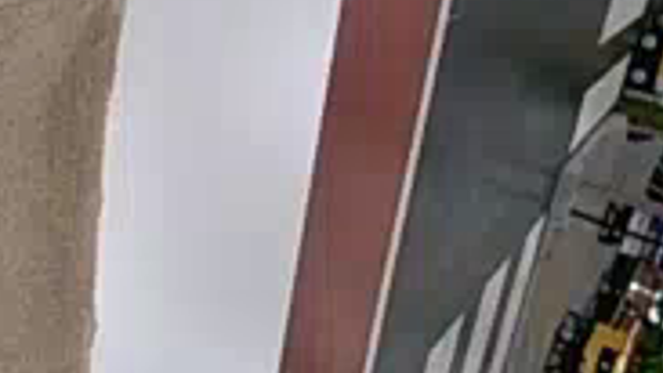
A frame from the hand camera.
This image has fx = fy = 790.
Estimate depth: pixel x=204, y=363. -> 1.8 feet
Order pixel x=342, y=316 and pixel x=643, y=19 by distance to the camera: which is closest? -> pixel x=342, y=316
Would pixel x=38, y=56 be farther from the viewpoint than pixel x=364, y=233? Reply YES or NO. -> NO
Report the depth value at pixel x=63, y=34. -> 0.9 feet
How far does the camera sit from pixel x=512, y=56? -> 14.1 feet
Quick check: how far is pixel x=512, y=56 from pixel x=38, y=56? -> 13.8 feet
